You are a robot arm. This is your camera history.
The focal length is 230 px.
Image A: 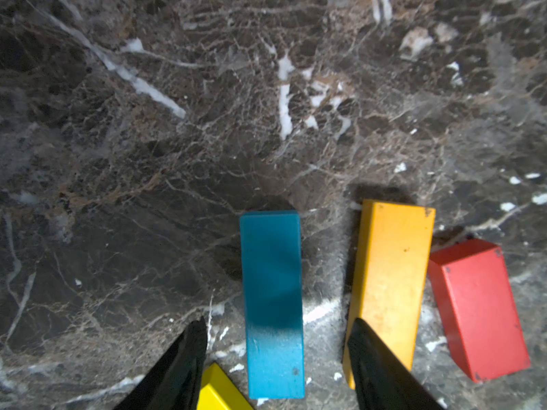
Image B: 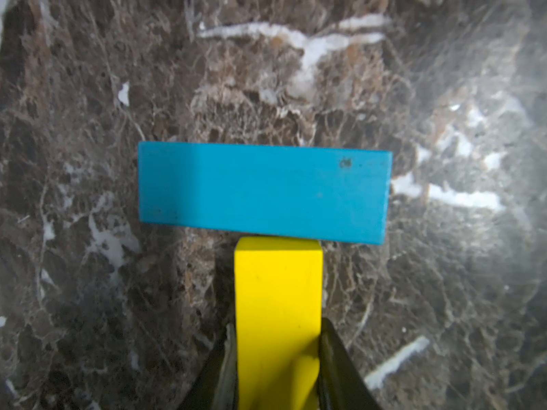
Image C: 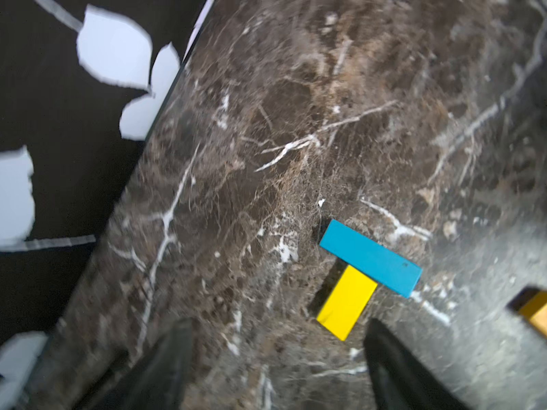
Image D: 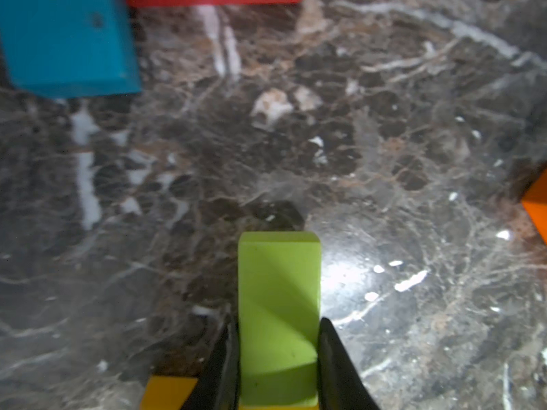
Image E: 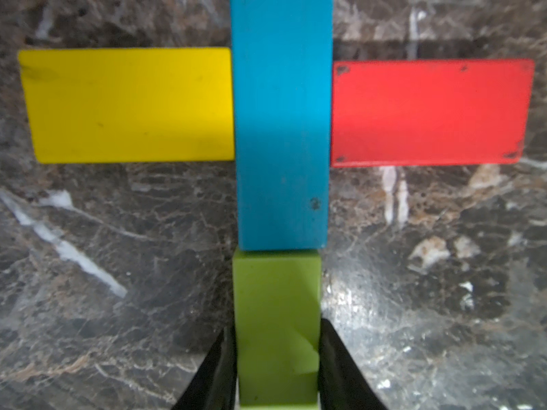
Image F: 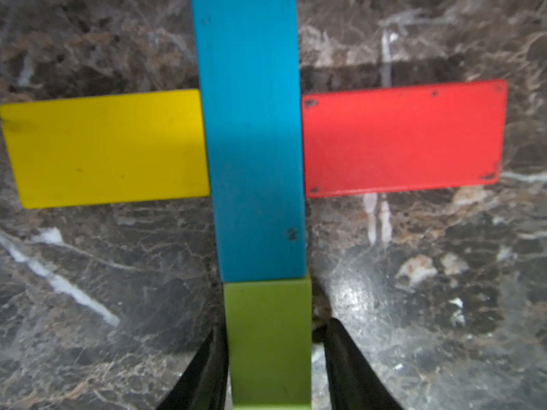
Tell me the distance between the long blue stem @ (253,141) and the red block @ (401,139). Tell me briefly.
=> Around 4.4cm.
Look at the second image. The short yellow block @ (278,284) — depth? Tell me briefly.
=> Maybe 7.8cm.
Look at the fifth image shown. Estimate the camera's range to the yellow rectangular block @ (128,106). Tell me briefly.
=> Depth: 6.6cm.
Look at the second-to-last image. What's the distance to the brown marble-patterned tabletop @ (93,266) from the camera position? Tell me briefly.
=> About 9.1cm from the camera.
